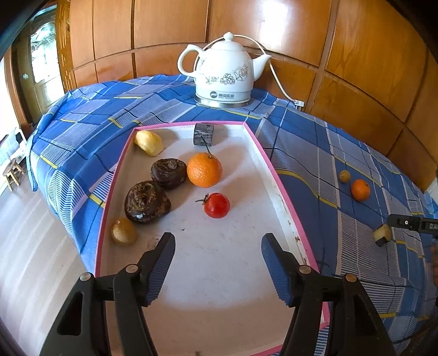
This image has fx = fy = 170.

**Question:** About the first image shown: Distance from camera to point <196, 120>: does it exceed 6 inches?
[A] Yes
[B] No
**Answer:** A

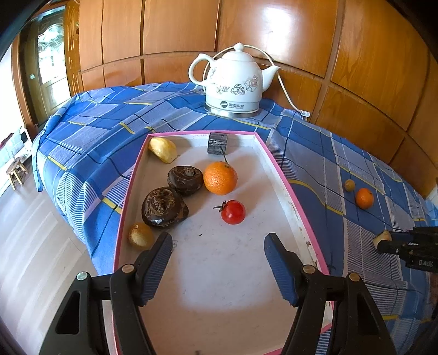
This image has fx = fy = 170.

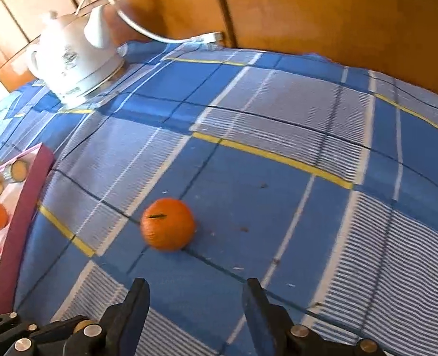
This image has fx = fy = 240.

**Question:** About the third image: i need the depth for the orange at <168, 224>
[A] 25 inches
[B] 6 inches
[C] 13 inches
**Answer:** B

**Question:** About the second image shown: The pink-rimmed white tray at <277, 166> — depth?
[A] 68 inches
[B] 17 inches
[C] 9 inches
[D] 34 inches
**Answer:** C

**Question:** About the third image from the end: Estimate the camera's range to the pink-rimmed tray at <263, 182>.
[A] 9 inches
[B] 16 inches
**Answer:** A

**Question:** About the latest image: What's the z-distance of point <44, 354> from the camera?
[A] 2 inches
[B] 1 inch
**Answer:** A

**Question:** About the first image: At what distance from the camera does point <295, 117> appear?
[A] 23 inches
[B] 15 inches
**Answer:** B

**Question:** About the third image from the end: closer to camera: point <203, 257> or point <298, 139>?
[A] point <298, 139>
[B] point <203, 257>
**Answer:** B

